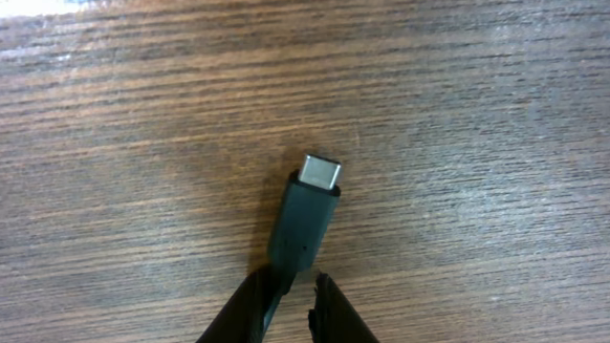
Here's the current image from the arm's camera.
The surface at [144, 303] or the surface at [28, 154]: which one is nearer the camera?

surface at [28, 154]

how far between the surface at [483, 19] and the surface at [377, 40]
Answer in inches. Leave out the unit.

0.9

I want to know how far the surface at [201, 130] is from the camera. Answer in inches. Leave out the unit.

2.9

